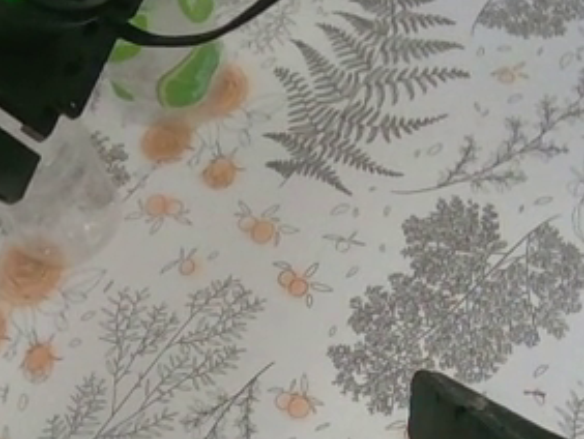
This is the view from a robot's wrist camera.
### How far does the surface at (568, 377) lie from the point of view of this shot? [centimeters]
37.9cm

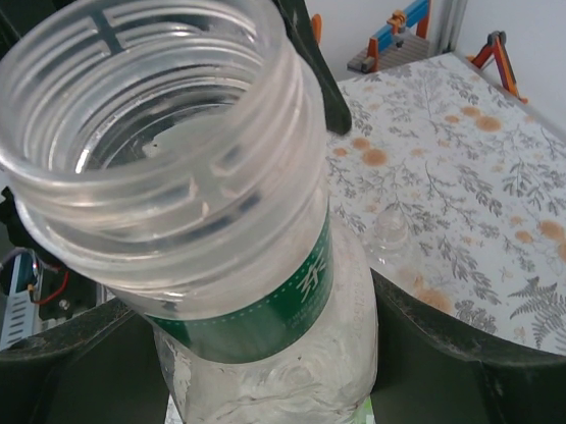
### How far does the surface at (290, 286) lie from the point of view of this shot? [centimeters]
7.8cm

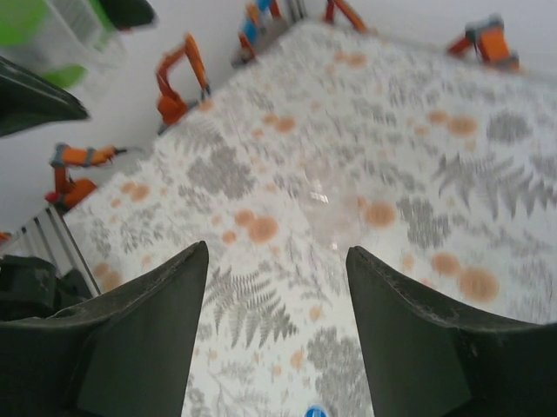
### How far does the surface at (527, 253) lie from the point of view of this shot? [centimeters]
39.2cm

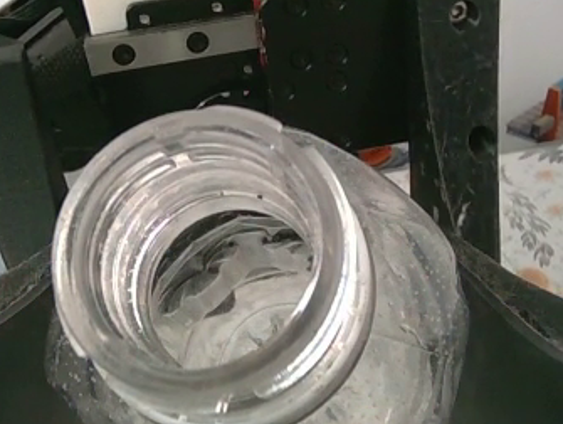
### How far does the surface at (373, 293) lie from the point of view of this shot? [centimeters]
9.3cm

